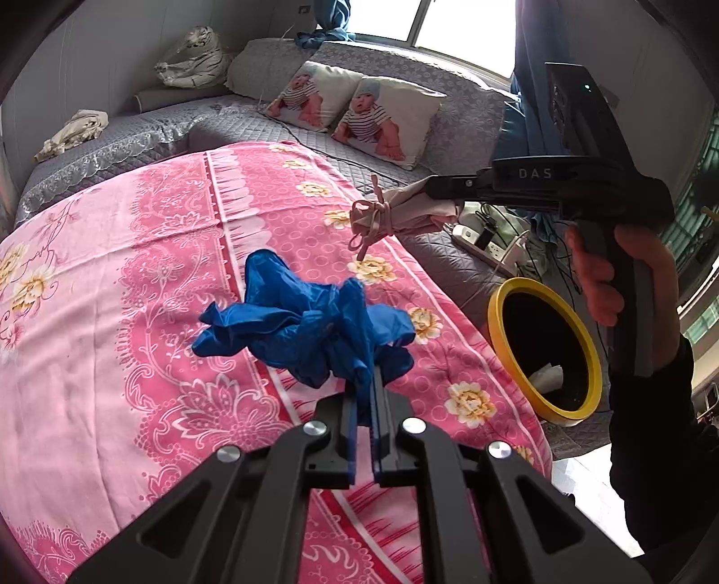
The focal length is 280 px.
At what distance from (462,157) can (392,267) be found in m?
0.93

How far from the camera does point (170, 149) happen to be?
907mm

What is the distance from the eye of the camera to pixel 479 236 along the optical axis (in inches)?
23.81

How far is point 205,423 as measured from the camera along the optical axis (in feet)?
0.56

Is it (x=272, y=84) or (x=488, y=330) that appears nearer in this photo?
(x=488, y=330)

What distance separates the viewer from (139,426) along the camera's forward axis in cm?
14.7

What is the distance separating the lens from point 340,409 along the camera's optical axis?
90mm

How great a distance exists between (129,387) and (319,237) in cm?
25.5

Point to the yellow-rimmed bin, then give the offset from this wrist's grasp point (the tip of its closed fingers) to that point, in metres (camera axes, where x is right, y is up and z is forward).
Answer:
(545, 351), offset (0.381, -0.058, 0.337)

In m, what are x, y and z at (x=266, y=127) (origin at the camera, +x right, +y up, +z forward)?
(-0.386, 0.734, 0.923)

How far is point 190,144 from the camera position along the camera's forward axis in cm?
94.6

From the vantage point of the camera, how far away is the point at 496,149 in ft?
2.58

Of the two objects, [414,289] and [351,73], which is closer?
[414,289]

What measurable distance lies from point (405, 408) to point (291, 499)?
0.167 ft

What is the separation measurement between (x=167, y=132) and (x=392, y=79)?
1.04 metres

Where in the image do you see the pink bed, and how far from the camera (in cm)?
(134, 279), 21.8 cm

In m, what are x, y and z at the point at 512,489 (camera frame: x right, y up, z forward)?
(0.037, -0.045, 0.049)

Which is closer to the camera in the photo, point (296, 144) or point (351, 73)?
point (296, 144)

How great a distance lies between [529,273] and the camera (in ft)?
2.19
